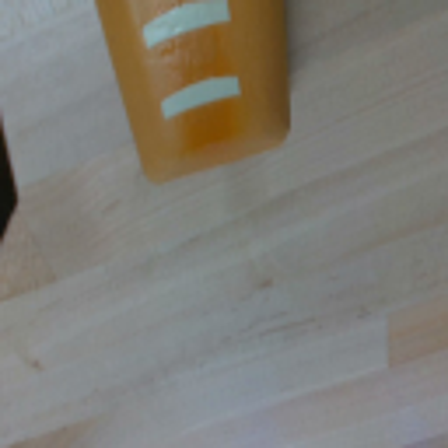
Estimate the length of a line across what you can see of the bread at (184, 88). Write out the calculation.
Real size: about 4.5 cm
Opposite edges: (125, 91), (289, 83)
Size in pixels = sqrt((289 - 125)^2 + (91 - 83)^2) = 164 px
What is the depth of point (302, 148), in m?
0.15
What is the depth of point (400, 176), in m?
0.17
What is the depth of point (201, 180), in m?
0.16
